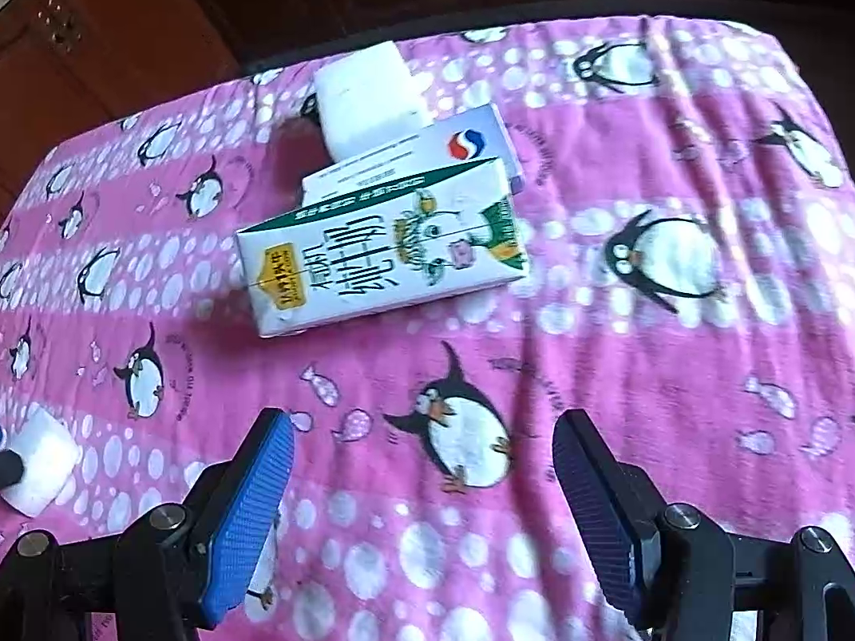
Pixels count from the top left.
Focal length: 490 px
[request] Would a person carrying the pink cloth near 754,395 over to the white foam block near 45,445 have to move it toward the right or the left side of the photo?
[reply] left
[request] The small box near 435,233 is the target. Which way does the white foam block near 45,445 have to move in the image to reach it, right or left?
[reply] right
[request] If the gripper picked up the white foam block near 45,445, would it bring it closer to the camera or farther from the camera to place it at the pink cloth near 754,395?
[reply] closer
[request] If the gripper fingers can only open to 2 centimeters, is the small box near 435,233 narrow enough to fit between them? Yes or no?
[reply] No.
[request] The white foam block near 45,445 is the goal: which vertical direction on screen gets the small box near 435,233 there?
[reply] down
